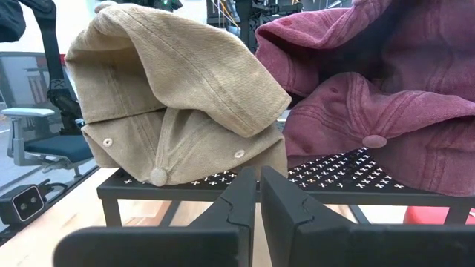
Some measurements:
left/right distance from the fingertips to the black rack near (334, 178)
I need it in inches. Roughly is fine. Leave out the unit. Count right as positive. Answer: +3
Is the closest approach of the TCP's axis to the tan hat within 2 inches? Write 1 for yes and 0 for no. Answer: 0
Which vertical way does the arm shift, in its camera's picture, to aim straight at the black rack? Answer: down
